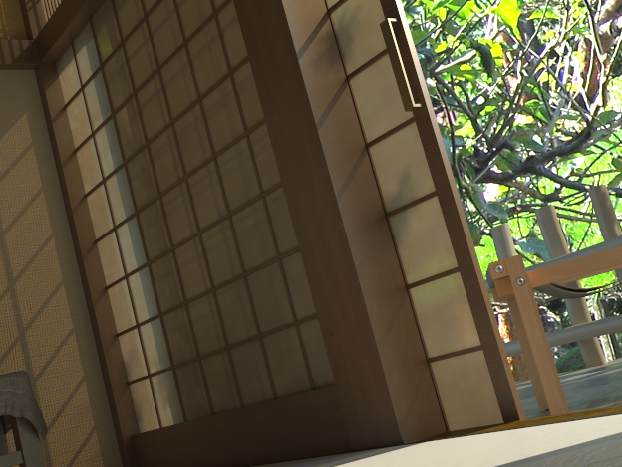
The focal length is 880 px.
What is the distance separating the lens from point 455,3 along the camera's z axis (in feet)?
29.4

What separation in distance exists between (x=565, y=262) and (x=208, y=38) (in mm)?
1620

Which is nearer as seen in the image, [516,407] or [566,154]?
[516,407]

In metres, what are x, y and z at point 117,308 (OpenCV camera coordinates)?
(-0.98, 0.38, 4.46)

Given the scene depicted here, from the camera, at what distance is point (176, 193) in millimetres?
3852

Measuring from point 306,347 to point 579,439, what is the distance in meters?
1.50

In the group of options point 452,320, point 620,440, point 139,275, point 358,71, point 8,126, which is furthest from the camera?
point 8,126

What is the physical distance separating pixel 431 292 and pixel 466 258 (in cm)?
21

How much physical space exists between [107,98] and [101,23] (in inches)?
14.1

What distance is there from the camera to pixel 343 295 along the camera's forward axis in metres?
2.89

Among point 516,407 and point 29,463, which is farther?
point 29,463

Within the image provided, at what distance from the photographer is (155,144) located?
395cm

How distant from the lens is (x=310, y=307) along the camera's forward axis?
3.19 m

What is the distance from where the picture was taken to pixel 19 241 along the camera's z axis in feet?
14.5

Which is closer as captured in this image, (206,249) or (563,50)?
(206,249)

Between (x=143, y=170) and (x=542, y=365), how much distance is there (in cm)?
202

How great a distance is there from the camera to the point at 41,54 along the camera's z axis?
463 centimetres

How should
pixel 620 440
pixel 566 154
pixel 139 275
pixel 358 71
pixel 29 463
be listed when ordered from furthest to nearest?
pixel 566 154, pixel 139 275, pixel 29 463, pixel 358 71, pixel 620 440

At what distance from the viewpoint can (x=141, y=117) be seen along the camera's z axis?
4.02 metres

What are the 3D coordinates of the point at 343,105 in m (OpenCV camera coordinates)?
(0.11, -0.43, 3.00)

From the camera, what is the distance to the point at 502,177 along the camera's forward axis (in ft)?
28.6

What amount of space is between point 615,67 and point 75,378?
19.8 ft

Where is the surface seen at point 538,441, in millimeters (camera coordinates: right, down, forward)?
(509, 464, 1984)
